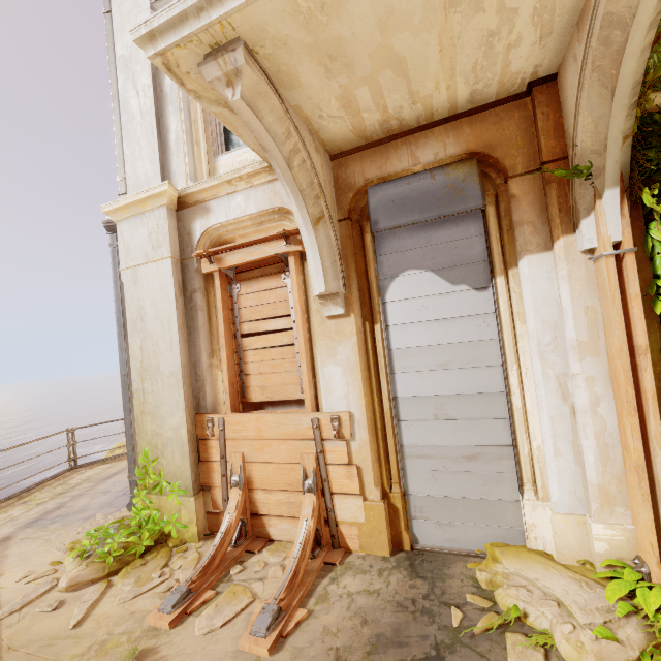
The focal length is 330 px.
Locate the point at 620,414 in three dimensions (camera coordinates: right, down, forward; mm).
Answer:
(2424, 704, 2766)

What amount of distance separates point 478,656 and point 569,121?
14.1ft

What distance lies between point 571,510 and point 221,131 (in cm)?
635

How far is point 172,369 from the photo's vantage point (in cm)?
448

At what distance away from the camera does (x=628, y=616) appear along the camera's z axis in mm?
2439

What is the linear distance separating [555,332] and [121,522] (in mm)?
6056

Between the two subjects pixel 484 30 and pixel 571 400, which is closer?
pixel 484 30

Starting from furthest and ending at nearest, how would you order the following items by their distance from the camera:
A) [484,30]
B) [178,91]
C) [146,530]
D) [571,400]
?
1. [178,91]
2. [146,530]
3. [571,400]
4. [484,30]

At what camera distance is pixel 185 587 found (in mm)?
3303

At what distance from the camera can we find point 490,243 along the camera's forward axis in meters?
3.43

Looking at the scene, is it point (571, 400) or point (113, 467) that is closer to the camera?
point (571, 400)

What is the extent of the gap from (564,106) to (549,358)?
225 cm

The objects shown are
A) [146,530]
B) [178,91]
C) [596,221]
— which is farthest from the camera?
[178,91]

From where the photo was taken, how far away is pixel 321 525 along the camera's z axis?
3842mm

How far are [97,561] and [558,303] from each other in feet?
18.9

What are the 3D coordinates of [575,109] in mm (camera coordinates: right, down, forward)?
(1932, -1737, 2604)

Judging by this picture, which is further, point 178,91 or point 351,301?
point 178,91

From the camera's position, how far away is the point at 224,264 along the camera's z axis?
4.40 meters

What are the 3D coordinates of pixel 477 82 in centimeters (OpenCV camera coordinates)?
(132, -223, 297)

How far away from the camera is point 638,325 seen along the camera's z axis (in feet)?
8.54

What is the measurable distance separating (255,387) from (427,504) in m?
2.54

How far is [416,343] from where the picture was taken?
12.3 ft

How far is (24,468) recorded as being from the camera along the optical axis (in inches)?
1655
